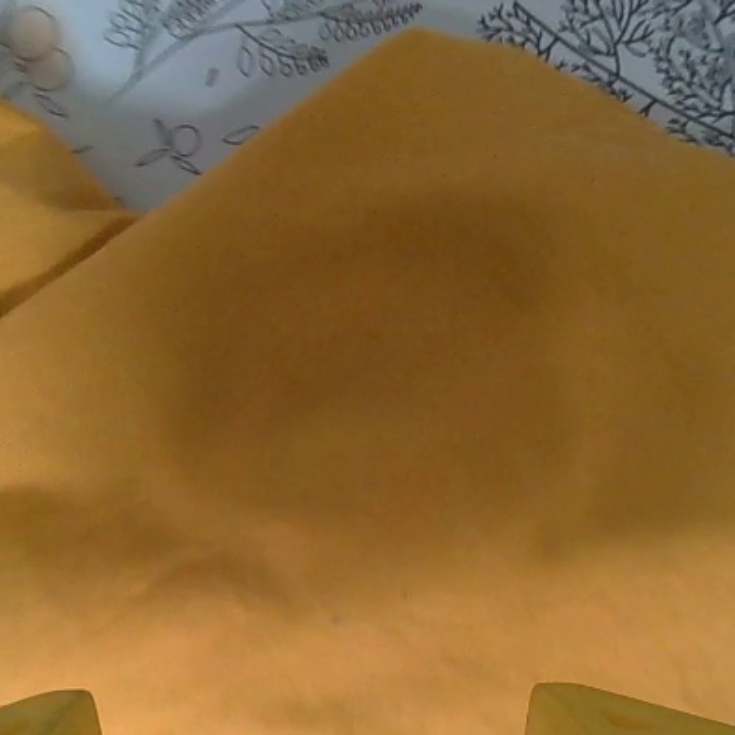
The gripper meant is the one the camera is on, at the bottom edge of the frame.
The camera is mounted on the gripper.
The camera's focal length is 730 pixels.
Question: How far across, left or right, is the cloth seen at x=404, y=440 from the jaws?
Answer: right by 1.6cm

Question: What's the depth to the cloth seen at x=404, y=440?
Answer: 12.5cm

